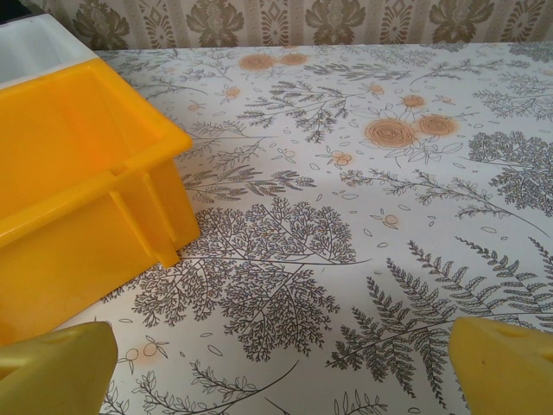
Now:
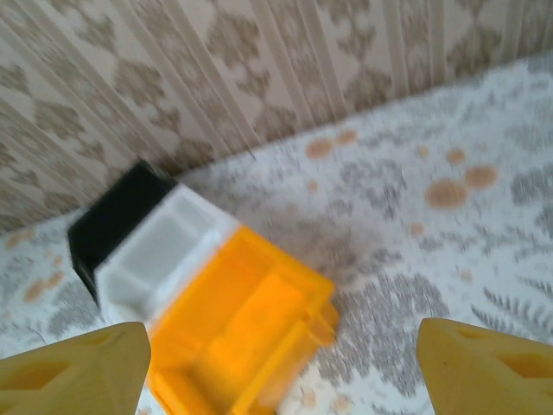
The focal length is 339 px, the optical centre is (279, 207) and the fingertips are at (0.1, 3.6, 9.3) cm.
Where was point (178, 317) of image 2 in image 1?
out of view
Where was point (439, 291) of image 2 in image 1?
[349, 233]
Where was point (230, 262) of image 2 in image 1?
[56, 101]
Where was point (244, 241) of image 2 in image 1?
[93, 78]
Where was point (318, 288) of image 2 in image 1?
[162, 138]
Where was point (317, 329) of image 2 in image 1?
[140, 212]
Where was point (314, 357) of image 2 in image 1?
[137, 279]
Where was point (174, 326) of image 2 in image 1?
out of view
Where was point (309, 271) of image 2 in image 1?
[163, 117]
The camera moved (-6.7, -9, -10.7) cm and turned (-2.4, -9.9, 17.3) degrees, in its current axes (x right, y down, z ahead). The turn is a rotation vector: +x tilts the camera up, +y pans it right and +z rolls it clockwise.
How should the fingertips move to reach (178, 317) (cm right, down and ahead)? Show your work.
Same point in image 1: out of view, so can't triangulate
Depth by eye ≈ 31.8 cm
Right of the camera = (x - centre x) * depth / focal length = (178 - 279) * 31.8 / 339 = -9.5 cm
Down from the camera = (y - centre y) * depth / focal length = (317 - 207) * 31.8 / 339 = 10.3 cm
From the fingertips = (right, down, depth) - fingertips = (-9.5, 10.3, 31.8) - (0.1, 3.6, 9.3) = (-9.6, 6.7, 22.5) cm
Between the fingers? no
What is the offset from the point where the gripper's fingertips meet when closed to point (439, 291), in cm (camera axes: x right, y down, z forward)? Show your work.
Same point in image 1: (349, 233)
Lens distortion: small
Corrected for the turn = (349, 233) rotated by (2.4, 9.9, -17.3) degrees = (415, 188)
Parallax in y = 188 - 291 = -103 px
Pixels from centre = 188 - 207 = -19 px
Depth = (focal length * move down - pixels from centre * move ahead) / parallax = (339 * (-9) - (-19) * (-10.7)) / (-103) = (-3051 - 203.3) / (-103) = -3254.3 / (-103) = 31.6 cm
Right of the camera ≈ 15.1 cm
Down from the camera ≈ 8.0 cm
From the fingertips = (right, down, depth) - fingertips = (15.1, 8.0, 31.6) - (0.1, 3.6, 9.3) = (15.0, 4.4, 22.3) cm
Between the fingers? no
